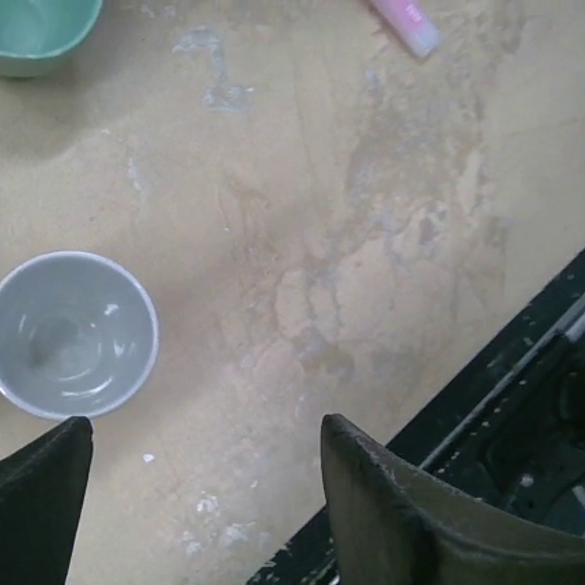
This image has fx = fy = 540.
With respect to the gripper tips, the lateral displacement of the teal cup is 113 mm to the left.
From the lens, the teal cup is about 293 mm away.
